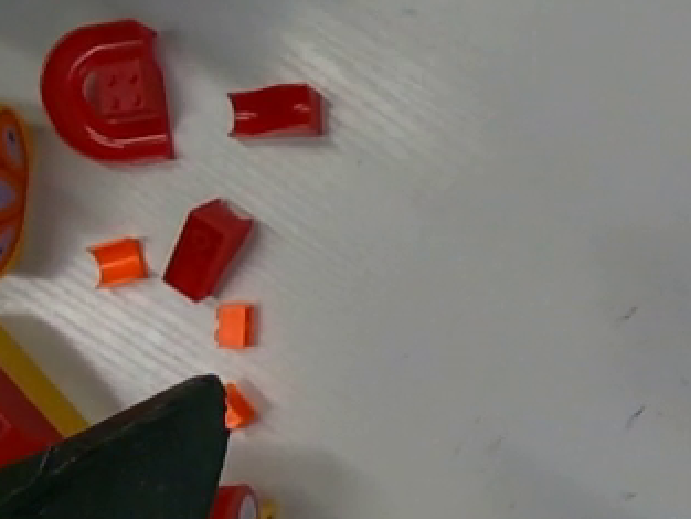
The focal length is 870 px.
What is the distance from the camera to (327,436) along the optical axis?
1.058ft

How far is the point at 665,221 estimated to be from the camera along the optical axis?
0.965 feet

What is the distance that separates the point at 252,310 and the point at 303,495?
71 mm

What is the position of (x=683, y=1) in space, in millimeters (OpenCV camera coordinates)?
(119, -91, 293)

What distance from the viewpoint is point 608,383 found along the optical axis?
299mm

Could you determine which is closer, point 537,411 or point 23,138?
point 537,411

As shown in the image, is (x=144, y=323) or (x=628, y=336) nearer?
(x=628, y=336)

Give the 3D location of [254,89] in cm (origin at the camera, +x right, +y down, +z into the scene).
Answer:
(-3.1, -6.2, 32.9)

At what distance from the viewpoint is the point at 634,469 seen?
0.972 ft

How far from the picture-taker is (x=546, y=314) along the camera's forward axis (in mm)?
304

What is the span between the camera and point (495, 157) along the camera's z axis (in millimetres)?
308

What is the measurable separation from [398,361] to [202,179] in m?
0.098

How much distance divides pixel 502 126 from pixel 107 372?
0.173 m

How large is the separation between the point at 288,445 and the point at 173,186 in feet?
0.341

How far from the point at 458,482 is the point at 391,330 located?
0.199 ft

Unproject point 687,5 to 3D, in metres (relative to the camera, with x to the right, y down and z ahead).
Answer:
(0.120, -0.090, 0.292)

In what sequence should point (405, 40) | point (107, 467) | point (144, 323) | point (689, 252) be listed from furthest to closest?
point (144, 323) → point (405, 40) → point (689, 252) → point (107, 467)

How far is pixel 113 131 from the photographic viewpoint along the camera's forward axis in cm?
33.0

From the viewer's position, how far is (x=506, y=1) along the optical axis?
307mm

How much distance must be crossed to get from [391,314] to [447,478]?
6.3 centimetres

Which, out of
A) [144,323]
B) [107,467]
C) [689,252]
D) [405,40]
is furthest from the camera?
[144,323]

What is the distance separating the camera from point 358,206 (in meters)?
0.320
